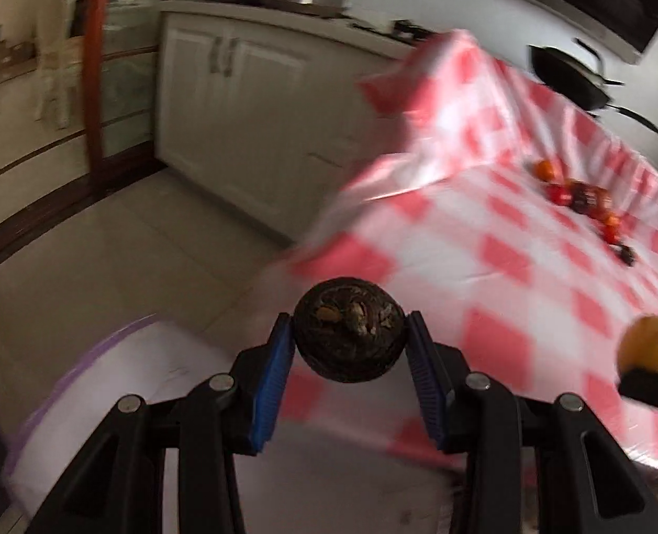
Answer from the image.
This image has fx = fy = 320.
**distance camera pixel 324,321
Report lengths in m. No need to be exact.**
I'd estimate 0.11 metres.

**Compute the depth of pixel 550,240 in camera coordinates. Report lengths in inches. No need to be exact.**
Roughly 12 inches.

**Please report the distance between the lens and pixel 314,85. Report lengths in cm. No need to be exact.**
The depth is 72 centimetres.

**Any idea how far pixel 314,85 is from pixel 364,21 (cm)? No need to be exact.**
Best guess: 47 centimetres.

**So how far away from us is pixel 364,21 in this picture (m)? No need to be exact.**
It's 0.89 metres away.

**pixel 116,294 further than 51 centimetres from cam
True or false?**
True.

